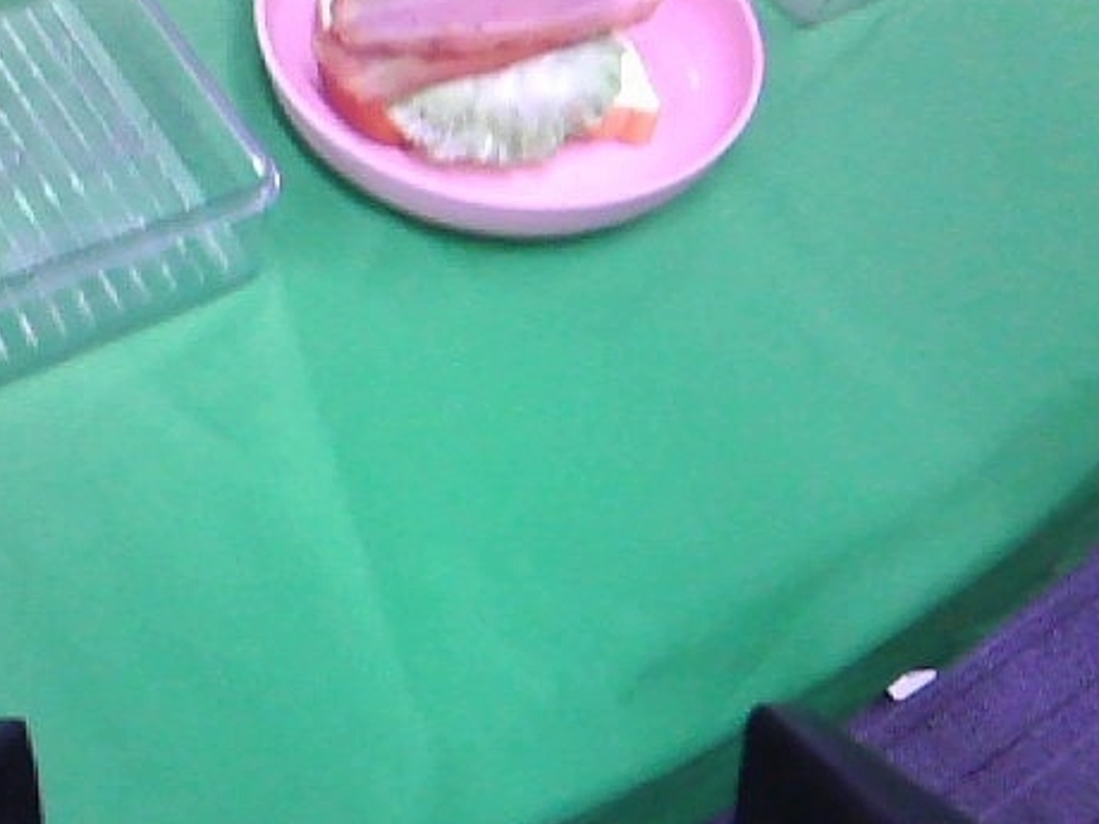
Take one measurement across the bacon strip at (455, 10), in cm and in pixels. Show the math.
Physical span ≈ 13.3 cm
Endpoints: (333, 10), (653, 10)
Span in the image = 653 - 333 = 320 px
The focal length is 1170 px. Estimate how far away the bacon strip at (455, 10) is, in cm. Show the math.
Distance = focal length * physical span / span in the image = 1170 * 13.3 / 320 = 48.6 cm
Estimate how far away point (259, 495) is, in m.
0.401
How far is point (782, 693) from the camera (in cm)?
40.1
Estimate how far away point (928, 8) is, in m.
0.566
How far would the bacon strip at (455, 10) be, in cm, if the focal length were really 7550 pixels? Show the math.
Distance = focal length * physical span / span in the image = 7550 * 13.3 / 320 = 313.8 cm
